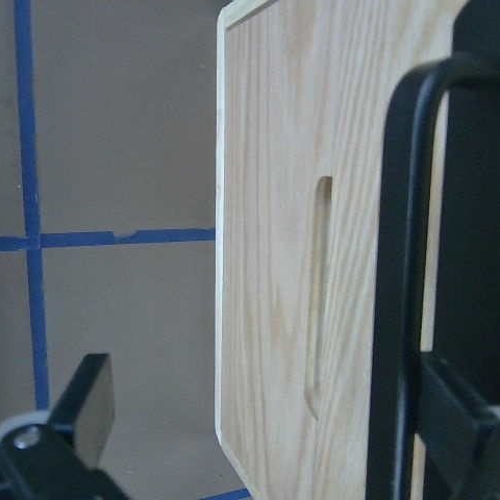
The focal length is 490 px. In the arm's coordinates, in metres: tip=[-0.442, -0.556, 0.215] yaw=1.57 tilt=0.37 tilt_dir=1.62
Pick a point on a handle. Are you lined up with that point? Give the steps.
Handle: pixel (418, 94)
Going straight down, the gripper lands at: (137, 251)
Error right in the image ≈ 0.033 m
Error up in the image ≈ 0.083 m
Image right, in the arm's axes = (cos(yaw), sin(yaw)) = (cos(1.57), sin(1.57)) = (0.001, 1.000)
Image up, in the arm's axes = (-sin(yaw), cos(yaw)) = (-1.000, 0.001)
Move = error right × image right + error up × image up = 0.033 × (0.001, 1.000) + 0.083 × (-1.000, 0.001) = (-0.083, 0.033) m
Target = tip + move = (-0.442, -0.556) + (-0.083, 0.033) = (-0.525, -0.523) m
Distance to move = √((-0.083)² + 0.033²) = 0.089 m
Lined up (within 0.02 m)? 0.089 ≥ 0.02, so no
